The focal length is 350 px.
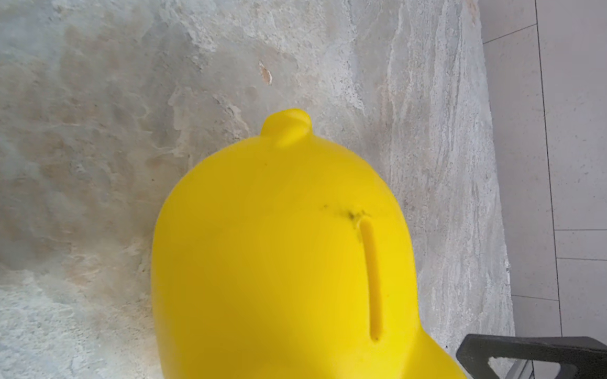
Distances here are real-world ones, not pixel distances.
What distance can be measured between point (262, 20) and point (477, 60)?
31.6 cm

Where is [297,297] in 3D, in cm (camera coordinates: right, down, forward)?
(-0.2, 2.9, 9.6)

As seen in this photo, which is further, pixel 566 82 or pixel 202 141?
pixel 566 82

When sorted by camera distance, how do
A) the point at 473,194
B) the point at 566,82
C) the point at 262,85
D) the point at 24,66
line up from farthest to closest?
the point at 566,82, the point at 473,194, the point at 262,85, the point at 24,66

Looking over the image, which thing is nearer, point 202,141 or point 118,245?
point 118,245

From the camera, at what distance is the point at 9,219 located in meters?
0.12

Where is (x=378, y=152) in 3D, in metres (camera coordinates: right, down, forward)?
(0.058, -0.026, 0.284)

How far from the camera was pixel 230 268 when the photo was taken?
0.319 ft

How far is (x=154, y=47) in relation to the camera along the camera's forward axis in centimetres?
16.6

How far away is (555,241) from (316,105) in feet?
1.42

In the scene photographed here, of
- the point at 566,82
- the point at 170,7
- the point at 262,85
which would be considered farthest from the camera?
the point at 566,82

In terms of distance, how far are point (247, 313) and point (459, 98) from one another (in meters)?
0.37

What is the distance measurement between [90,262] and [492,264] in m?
0.45

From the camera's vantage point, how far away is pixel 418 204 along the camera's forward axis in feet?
1.06

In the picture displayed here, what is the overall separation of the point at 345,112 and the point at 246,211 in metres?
0.17

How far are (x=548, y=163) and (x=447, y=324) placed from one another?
26.5 centimetres

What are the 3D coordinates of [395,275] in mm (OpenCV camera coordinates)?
(29, 26, 112)

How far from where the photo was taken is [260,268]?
9.7 centimetres

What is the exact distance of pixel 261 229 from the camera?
0.10m

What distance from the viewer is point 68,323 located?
0.432 feet

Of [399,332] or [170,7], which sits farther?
[170,7]

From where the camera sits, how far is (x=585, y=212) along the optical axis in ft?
1.52

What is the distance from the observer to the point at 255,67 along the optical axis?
20.6 cm
